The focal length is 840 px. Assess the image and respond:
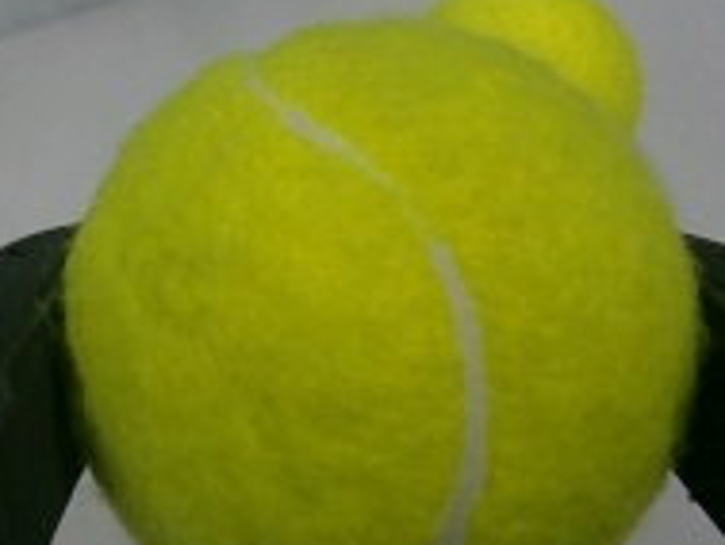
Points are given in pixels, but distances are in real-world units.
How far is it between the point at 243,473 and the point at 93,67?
0.701ft

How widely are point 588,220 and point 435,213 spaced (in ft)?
0.05

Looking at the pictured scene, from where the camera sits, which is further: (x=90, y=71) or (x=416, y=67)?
(x=90, y=71)

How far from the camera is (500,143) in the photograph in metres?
0.07

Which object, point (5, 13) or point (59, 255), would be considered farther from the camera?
point (5, 13)

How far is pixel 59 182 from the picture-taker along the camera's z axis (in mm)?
239

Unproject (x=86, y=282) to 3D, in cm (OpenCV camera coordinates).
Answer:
(-2.7, 0.1, 7.9)

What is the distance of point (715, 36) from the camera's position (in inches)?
11.46

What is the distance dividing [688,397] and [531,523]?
0.02 meters

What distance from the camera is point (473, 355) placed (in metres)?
0.07

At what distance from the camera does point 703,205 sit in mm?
266

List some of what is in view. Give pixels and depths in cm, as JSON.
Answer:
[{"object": "tennis ball", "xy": [385, 351], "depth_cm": 6.7}]

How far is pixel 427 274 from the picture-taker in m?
0.07

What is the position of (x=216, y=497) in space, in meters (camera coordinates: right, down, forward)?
(-0.013, 0.019, 0.072)

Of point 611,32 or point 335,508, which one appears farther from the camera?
point 611,32

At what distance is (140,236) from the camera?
7.5 cm

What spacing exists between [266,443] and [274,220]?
1.8cm

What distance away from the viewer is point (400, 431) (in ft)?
0.22
